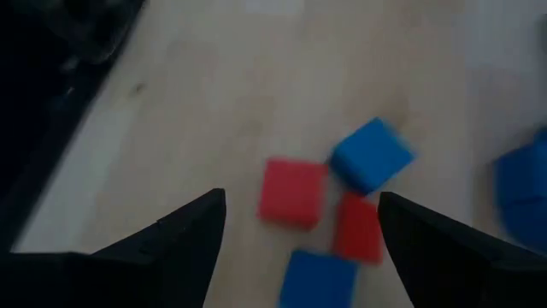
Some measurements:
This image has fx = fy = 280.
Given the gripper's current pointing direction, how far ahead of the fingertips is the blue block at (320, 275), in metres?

Approximately 0.009 metres.

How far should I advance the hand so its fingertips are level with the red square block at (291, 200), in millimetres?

That'd be 22 millimetres.

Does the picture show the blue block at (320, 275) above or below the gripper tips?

The blue block at (320, 275) appears below the gripper tips in the picture.

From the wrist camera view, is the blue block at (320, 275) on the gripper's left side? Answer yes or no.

No.

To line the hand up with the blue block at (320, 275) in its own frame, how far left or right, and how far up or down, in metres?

Move 0.011 metres to the right and 0.046 metres down.

